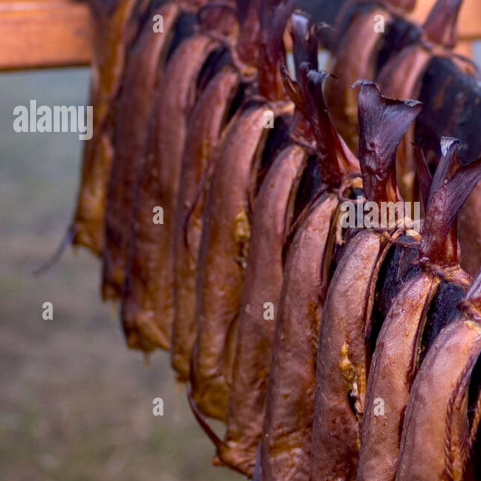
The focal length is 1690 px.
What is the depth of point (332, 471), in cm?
110.2
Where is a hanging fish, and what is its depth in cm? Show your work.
Location: (270, 265)
Edge pixels: (236, 468), (309, 20)
Apparent size = sqrt((309 - 236)^2 + (468 - 20)^2) = 454 px
Physical size: about 32.7 cm
Depth = focal length * physical size / apparent size = 1690 * 32.7 / 454 = 121.7 cm
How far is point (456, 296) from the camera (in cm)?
98.7
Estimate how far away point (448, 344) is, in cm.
96.9
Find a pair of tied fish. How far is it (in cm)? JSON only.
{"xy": [385, 366], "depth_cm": 101.5}
